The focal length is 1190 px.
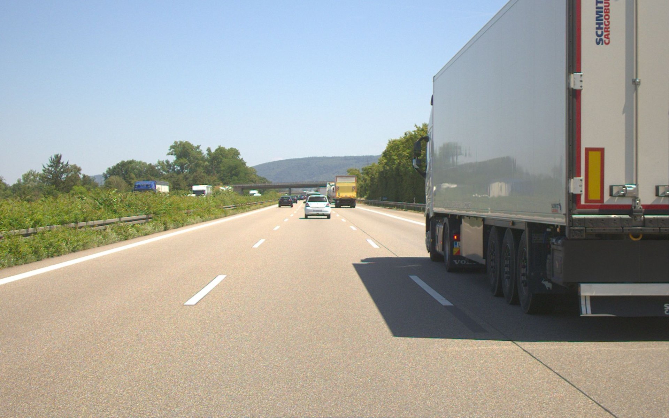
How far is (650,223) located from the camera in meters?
10.9

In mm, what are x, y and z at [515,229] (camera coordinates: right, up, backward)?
(2610, -349, -16974)

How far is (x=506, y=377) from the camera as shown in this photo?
996 centimetres

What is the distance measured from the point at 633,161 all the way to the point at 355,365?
3.11 meters

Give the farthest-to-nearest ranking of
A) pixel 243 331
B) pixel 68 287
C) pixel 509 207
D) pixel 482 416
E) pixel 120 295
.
pixel 68 287 → pixel 120 295 → pixel 509 207 → pixel 243 331 → pixel 482 416

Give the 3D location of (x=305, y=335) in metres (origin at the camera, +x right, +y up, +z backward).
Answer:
(-0.29, -1.39, -12.84)

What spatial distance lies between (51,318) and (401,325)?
426cm

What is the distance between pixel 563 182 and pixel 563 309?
1699 mm

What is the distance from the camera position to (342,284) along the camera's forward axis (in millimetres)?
19900

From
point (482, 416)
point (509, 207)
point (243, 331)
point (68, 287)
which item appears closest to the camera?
point (482, 416)

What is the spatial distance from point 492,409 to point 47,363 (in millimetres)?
4256

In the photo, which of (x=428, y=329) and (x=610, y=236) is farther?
(x=428, y=329)

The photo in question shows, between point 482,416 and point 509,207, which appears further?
point 509,207

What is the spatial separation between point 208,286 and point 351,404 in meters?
11.1

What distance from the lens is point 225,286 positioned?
19626 millimetres

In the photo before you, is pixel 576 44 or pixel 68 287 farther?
pixel 68 287

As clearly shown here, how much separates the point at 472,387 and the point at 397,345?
263cm

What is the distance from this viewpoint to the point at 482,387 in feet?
30.9

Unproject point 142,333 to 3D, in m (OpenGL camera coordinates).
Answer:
(-2.05, -1.39, -12.94)

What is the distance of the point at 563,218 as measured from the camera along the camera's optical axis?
1263 cm

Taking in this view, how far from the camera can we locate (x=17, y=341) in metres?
12.2

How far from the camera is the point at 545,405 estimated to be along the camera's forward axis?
8.63m

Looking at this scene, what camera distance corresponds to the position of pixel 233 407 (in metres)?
8.55
